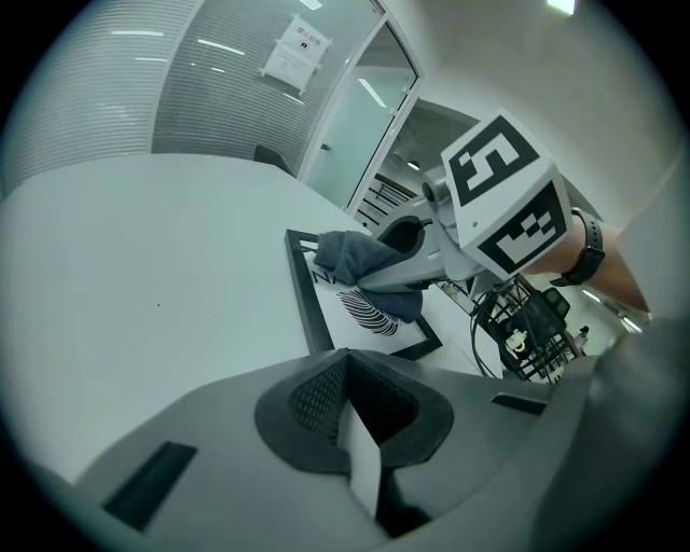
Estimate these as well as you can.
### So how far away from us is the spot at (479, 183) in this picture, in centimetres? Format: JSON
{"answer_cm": 6.9}

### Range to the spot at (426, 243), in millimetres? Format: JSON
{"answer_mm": 133}

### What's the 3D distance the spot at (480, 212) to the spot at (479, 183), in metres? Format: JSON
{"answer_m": 0.020}

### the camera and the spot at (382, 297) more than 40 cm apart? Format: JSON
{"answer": false}

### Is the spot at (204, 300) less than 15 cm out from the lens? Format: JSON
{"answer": true}

